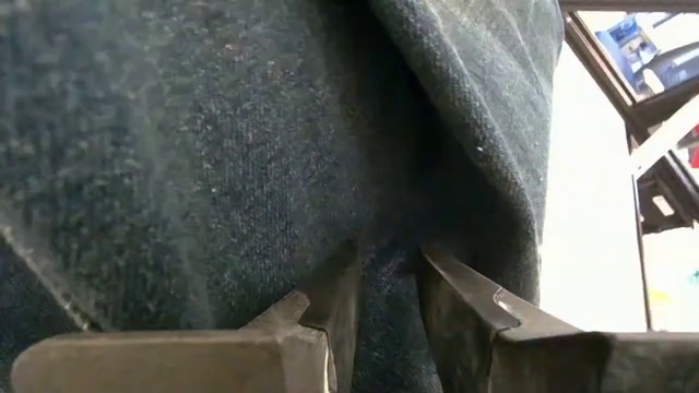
Question: Looking at this photo, would you say the spot at pixel (x=335, y=80) is nearer to the camera than the spot at pixel (x=218, y=198)?
Answer: no

Question: Looking at this photo, would you say the spot at pixel (x=589, y=161) is nearer to the camera than the spot at pixel (x=66, y=169)?
Answer: no

Question: Looking at this photo, would you say the spot at pixel (x=228, y=142) is nearer to the camera than the spot at pixel (x=573, y=78)?
Answer: yes

Question: Tell me the distance from the viewpoint to the spot at pixel (x=193, y=304). Report lengths in m.
Answer: 0.075

Question: Checking: how far is the spot at pixel (x=193, y=304) from the spot at pixel (x=589, y=161)? Report lengths in m.
Answer: 0.442

